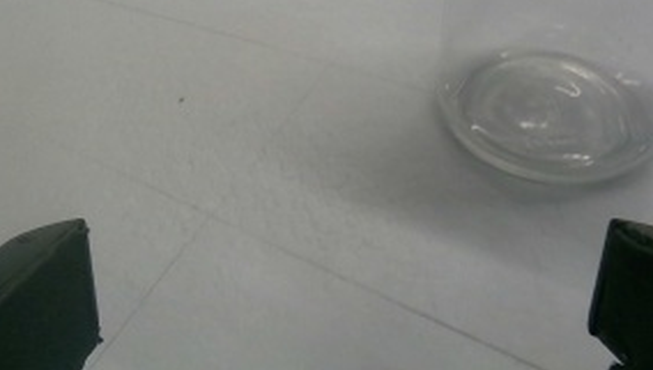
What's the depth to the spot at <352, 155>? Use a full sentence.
In camera coordinates, the spot at <352, 155> has a depth of 0.20 meters.
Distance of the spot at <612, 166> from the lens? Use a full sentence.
From the viewpoint of this photo, the spot at <612, 166> is 0.19 meters away.
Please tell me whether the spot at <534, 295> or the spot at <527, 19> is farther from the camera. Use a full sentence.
Of the spot at <534, 295> and the spot at <527, 19>, the one farther from the camera is the spot at <527, 19>.
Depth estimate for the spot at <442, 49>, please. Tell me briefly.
The spot at <442, 49> sits 0.24 meters from the camera.
